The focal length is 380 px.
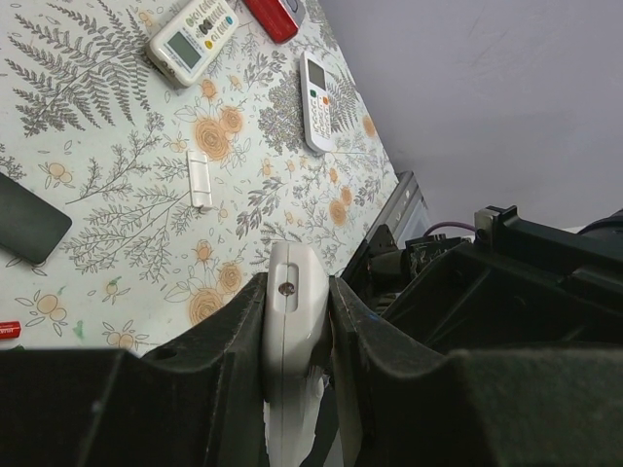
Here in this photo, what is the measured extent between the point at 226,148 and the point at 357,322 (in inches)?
13.38

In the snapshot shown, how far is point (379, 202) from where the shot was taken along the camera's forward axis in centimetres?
65.1

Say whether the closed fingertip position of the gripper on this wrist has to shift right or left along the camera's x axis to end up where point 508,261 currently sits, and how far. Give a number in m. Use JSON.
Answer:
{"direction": "right", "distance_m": 0.086}

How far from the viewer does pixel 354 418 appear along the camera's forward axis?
7.1cm

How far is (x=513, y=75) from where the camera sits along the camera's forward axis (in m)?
0.597

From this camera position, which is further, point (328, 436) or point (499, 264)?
point (328, 436)

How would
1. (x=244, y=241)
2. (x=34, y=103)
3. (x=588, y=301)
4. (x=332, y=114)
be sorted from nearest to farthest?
(x=588, y=301) → (x=34, y=103) → (x=244, y=241) → (x=332, y=114)

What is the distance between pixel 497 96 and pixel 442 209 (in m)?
0.241

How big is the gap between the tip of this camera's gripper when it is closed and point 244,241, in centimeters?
25.4

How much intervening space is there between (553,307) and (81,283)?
28.1 centimetres

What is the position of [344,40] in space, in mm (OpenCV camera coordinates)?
(72, -352, 678)

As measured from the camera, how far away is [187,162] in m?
0.358

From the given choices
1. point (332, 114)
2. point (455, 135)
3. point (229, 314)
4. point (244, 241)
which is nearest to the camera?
point (229, 314)

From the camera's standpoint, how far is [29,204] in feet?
0.794

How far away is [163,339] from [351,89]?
51.5 centimetres

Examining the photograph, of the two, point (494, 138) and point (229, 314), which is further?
point (494, 138)

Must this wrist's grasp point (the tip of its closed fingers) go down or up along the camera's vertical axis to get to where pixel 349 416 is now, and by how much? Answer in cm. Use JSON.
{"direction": "down", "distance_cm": 1.9}

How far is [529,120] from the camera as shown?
0.621 metres

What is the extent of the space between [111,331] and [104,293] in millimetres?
28

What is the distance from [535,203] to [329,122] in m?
0.431

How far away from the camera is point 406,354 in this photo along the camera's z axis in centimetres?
7.3

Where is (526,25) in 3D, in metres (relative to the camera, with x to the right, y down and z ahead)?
(0.327, -0.311, 0.555)

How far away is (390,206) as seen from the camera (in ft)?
2.240

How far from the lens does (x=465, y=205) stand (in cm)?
75.7

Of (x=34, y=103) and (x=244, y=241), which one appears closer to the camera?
(x=34, y=103)

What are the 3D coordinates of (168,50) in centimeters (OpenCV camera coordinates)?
(-12.0, -16.7, 33.7)

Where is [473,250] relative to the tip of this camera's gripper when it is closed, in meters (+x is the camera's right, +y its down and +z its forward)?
(0.077, -0.012, 0.020)
